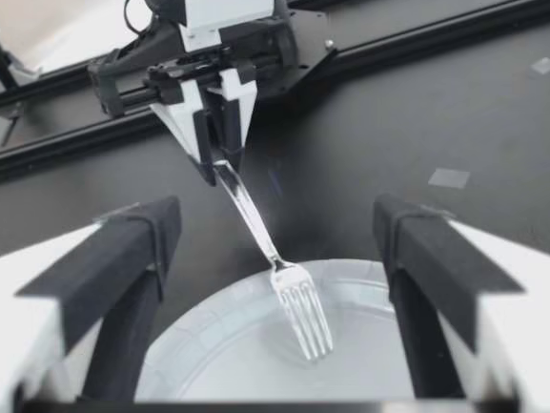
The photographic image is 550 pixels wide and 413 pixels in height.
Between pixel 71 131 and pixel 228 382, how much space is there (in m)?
0.405

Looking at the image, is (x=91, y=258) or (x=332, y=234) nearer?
(x=91, y=258)

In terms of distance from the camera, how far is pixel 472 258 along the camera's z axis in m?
0.080

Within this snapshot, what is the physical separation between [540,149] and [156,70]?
298 millimetres

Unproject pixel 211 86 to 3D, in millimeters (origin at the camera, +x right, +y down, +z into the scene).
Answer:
(-45, -85, 430)

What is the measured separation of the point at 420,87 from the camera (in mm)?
586

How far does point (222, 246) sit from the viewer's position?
489 millimetres

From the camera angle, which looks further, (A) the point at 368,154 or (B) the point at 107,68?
(A) the point at 368,154

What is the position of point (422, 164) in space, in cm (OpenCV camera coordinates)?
(12.1, -3.4, 50.0)

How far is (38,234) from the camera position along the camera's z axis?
57.3cm

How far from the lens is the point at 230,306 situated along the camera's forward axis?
416 mm

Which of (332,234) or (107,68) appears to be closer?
(107,68)

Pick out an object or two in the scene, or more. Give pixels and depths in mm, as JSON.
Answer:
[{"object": "plate", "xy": [212, 356], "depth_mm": 398}, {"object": "tines", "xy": [296, 307], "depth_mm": 403}]

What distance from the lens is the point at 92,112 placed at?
73.0 centimetres

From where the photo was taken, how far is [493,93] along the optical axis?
1.794 feet

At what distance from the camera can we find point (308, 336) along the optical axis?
1.271ft

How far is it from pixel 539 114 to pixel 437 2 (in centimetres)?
25.0

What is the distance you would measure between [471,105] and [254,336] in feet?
0.959
